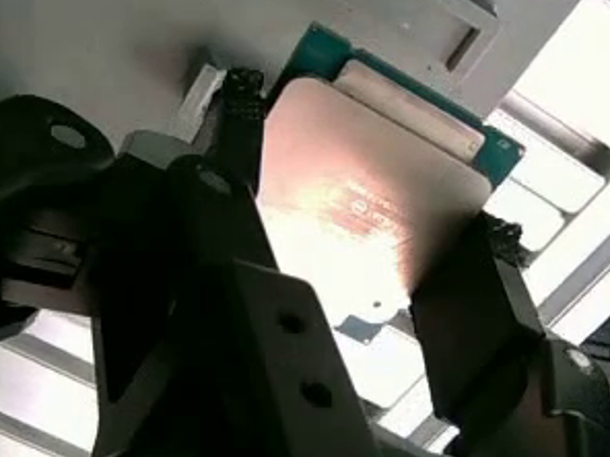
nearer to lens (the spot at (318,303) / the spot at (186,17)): the spot at (318,303)
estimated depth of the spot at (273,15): 21 centimetres
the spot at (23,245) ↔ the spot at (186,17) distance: 13 centimetres
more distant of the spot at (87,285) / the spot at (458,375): the spot at (458,375)
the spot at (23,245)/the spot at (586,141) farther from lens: the spot at (586,141)
